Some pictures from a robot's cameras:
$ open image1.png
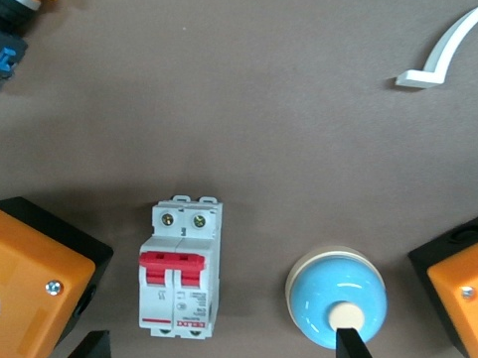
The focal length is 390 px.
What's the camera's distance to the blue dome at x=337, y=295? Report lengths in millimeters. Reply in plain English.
About 217mm from the camera.
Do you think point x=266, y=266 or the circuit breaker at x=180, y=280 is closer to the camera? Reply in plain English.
The circuit breaker at x=180, y=280 sits closer.
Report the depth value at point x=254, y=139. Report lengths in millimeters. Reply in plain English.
Roughly 249mm from the viewpoint.
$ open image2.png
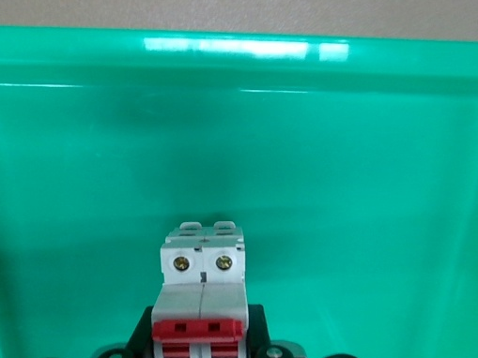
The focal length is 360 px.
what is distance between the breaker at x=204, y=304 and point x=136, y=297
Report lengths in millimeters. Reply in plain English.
About 98mm, straight-line.
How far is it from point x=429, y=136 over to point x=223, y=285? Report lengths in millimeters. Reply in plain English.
It's about 140mm.
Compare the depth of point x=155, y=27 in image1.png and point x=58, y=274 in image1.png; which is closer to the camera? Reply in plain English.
Point x=58, y=274 in image1.png is in front.
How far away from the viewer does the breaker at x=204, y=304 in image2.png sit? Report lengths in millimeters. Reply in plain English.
About 137mm from the camera.
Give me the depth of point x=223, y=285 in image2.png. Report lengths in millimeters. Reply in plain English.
150mm.
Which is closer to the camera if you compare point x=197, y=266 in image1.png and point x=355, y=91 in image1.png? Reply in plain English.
Point x=197, y=266 in image1.png.
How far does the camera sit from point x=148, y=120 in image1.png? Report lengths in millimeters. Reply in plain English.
Somewhere near 251mm.
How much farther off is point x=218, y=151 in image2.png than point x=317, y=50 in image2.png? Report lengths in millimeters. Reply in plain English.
37mm more distance.
